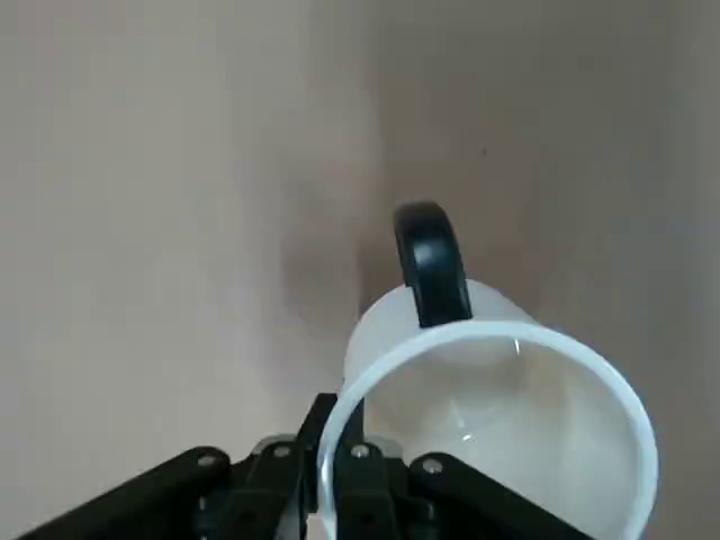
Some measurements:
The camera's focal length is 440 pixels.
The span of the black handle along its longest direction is 35 millimeters.
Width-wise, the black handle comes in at 16 millimeters.
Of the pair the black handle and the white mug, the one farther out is the white mug.
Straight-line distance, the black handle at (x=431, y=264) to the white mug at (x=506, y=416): 100 millimeters.
